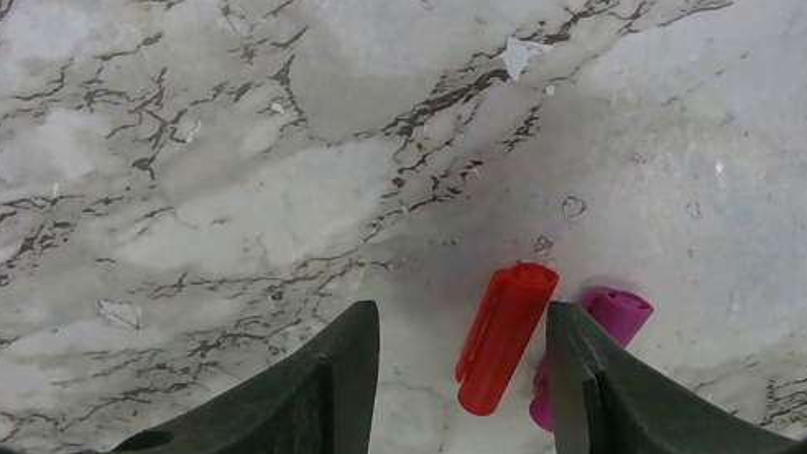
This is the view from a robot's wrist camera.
<question>Which half of the frame is the better place to drop a tool that must not touch the magenta cap at (623, 313), right or left?</question>
<answer>left</answer>
<question>If the magenta cap at (623, 313) were shoved to the right across the picture, would it head toward the middle or the edge?</question>
<answer>the edge</answer>
